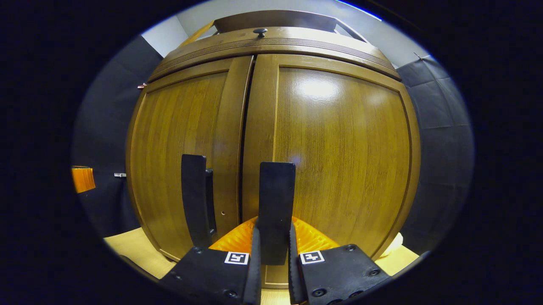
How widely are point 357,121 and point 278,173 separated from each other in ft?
0.405

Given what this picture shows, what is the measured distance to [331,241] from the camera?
0.076 m

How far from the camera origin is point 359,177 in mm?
138

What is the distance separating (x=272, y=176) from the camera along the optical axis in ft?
0.358

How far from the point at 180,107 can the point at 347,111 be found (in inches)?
9.20

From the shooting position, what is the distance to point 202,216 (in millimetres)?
114

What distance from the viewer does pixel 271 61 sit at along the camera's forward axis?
0.491 feet

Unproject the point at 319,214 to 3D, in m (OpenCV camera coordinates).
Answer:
(0.056, 0.079, 0.141)

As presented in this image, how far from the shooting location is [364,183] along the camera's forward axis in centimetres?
13.7

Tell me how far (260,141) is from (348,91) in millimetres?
140

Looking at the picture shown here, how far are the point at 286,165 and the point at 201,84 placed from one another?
185 mm

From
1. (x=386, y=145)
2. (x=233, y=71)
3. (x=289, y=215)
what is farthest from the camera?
(x=233, y=71)

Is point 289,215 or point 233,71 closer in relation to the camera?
point 289,215

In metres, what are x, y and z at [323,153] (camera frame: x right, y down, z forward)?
(0.056, -0.002, 0.143)

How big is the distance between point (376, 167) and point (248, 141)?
0.537ft

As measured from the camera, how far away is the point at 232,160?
151 mm

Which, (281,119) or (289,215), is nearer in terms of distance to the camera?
(289,215)

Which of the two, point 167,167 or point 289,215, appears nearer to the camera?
point 289,215

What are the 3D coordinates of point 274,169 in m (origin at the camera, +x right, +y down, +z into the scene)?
(0.002, 0.013, 0.109)

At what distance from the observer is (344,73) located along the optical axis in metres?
0.143

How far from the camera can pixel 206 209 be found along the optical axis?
0.117 meters

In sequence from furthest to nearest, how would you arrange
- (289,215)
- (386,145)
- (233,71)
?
(233,71)
(386,145)
(289,215)
